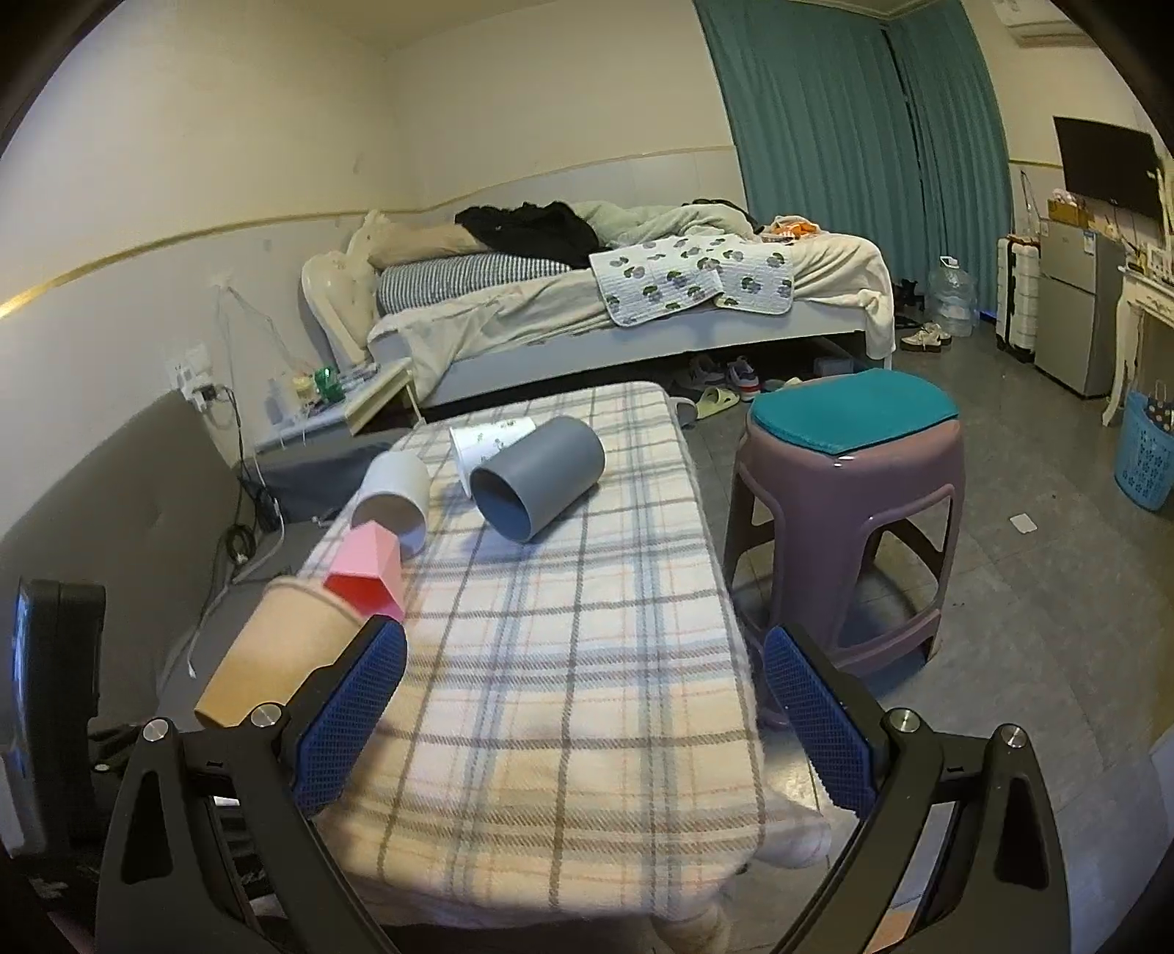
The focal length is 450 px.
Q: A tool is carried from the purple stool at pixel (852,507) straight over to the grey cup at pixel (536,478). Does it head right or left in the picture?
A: left
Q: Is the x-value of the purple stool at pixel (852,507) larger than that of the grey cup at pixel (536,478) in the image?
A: yes
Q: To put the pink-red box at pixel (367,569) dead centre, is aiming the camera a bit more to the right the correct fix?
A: no
